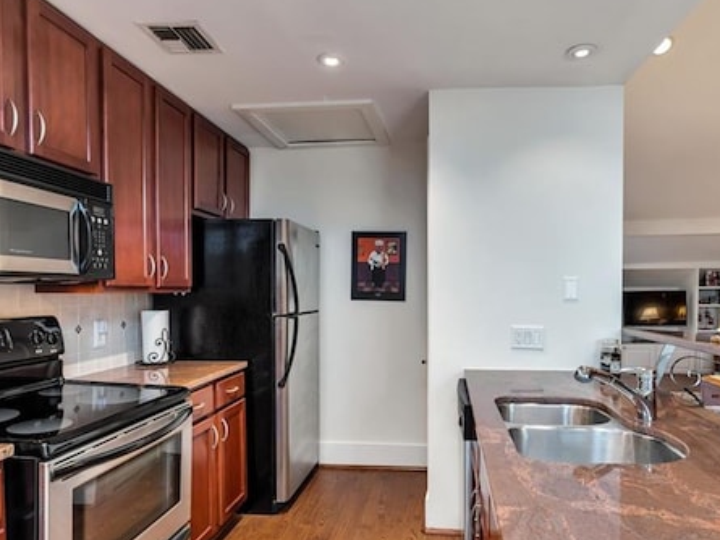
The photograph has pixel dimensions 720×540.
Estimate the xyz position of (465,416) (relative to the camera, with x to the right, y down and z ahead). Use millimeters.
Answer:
(415, 569, 1811)

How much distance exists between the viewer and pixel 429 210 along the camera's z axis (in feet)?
8.11

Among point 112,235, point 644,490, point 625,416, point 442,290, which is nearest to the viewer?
point 644,490

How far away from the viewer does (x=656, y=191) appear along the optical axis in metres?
5.44

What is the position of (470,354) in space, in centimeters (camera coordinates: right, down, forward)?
(58, 44, 243)

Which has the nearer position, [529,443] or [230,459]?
[529,443]

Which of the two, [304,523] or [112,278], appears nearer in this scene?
[112,278]

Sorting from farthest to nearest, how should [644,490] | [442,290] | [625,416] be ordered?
[442,290] > [625,416] > [644,490]

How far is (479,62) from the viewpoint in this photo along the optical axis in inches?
82.6

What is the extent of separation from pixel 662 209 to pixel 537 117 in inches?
180

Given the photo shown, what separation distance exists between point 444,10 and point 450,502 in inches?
90.9

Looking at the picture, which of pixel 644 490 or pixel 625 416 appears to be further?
pixel 625 416

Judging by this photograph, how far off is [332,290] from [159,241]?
1375 mm

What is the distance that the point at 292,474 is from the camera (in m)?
2.93

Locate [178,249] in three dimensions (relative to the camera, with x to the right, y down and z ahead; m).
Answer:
(-0.96, -0.11, 2.65)

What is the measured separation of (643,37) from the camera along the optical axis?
1.83 m

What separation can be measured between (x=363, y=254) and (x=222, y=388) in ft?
4.66

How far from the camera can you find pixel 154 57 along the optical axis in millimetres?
2186

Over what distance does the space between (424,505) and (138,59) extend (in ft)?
9.01

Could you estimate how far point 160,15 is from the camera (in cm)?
183

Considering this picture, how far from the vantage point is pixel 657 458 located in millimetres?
1384

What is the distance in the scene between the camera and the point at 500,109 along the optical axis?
2.40m

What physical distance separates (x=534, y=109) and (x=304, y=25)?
1.23 m
